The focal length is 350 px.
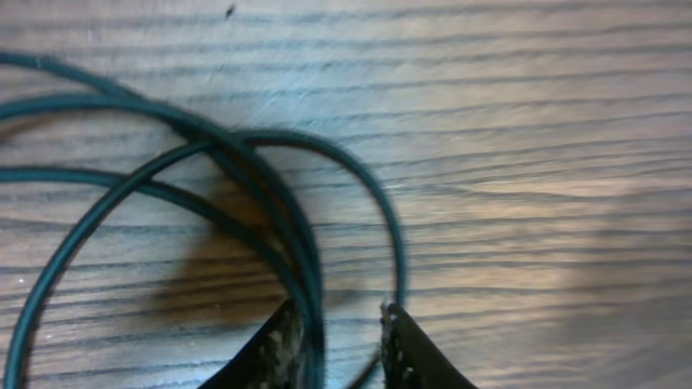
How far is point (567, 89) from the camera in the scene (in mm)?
129

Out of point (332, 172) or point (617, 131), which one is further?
point (617, 131)

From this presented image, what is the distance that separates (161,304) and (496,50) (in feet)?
0.44

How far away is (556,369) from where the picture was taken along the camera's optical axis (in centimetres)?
13.7

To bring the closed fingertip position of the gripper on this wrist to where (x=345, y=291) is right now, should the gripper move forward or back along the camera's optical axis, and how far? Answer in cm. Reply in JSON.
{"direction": "forward", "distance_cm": 1.8}

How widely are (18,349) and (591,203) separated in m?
0.19

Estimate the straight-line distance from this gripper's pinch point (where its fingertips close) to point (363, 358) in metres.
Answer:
0.03

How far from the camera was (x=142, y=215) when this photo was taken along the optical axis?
98mm

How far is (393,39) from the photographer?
11.2 cm

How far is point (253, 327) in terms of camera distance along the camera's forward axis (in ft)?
0.35

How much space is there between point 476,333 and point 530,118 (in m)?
0.08

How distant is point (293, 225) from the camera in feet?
0.35

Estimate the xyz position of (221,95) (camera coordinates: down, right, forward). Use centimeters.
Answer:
(-2.9, -3.6, 10.1)

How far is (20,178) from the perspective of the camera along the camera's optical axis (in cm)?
9.0

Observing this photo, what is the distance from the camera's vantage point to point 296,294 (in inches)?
4.31

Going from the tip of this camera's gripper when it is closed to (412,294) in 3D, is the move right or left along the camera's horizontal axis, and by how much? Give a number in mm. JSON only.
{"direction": "right", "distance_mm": 23}

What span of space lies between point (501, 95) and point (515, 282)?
68 millimetres

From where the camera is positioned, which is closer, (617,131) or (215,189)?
(215,189)

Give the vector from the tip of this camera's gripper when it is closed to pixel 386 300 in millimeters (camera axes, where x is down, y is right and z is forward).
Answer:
(2, 14, 22)

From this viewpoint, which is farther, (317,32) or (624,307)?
(624,307)

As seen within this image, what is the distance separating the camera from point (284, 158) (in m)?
0.11

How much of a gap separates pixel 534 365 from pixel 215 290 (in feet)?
0.40

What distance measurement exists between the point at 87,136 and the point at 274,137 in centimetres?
4.9

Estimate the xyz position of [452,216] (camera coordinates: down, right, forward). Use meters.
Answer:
(0.007, 0.036, 0.121)

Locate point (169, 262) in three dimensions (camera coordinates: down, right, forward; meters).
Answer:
(0.019, -0.051, 0.100)
